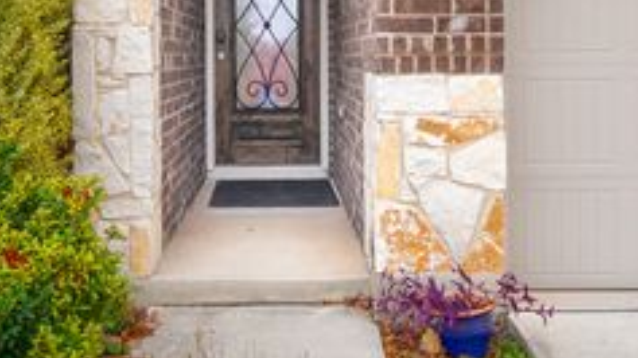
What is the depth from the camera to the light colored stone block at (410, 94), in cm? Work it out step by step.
Edges: (371, 90), (447, 89)
Real size across the view ~ 34.5 cm
Size in the image = sqrt((447 - 371)**2 + (90 - 89)**2) = 76 px
Focal length ~ 830 px
Depth = focal length * real size / size in the image = 830 * 34.5 / 76 = 376.8 cm
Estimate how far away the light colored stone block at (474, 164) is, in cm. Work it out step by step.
Edges: (498, 131), (498, 190)
Real size across the view ~ 26.5 cm
Size in the image = 190 - 131 = 59 px
Depth = focal length * real size / size in the image = 830 * 26.5 / 59 = 372.8 cm
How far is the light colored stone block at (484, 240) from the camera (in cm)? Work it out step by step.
Edges: (492, 195), (491, 274)
Real size across the view ~ 35.5 cm
Size in the image = sqrt((492 - 491)**2 + (274 - 195)**2) = 79 px
Depth = focal length * real size / size in the image = 830 * 35.5 / 79 = 373.0 cm
